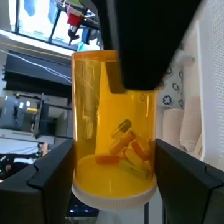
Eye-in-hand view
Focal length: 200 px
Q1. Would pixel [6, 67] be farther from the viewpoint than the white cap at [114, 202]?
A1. yes

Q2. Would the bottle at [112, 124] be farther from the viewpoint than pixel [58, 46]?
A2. no

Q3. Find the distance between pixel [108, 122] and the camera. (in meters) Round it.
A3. ~0.08 m

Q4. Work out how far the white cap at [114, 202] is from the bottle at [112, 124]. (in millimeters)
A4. ~34 mm

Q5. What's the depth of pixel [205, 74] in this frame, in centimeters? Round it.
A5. ~23 cm

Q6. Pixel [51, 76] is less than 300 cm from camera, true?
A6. no

